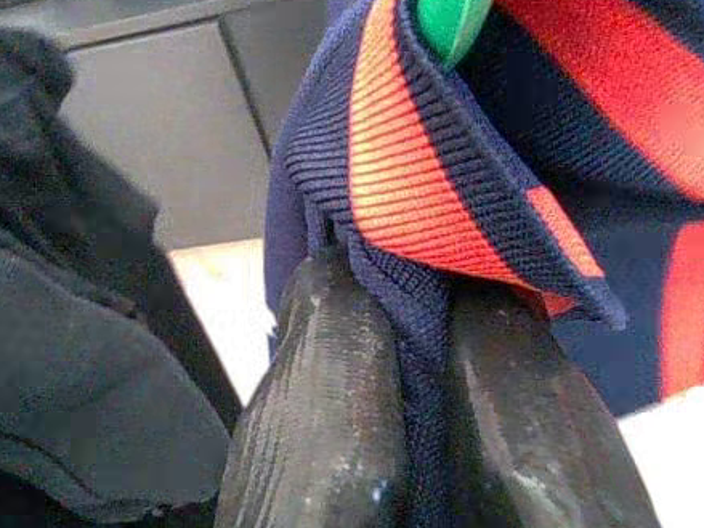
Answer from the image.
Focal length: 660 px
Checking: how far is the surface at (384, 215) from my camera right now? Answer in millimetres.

67 mm

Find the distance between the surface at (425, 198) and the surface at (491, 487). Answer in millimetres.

27 mm

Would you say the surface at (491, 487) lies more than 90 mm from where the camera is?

no

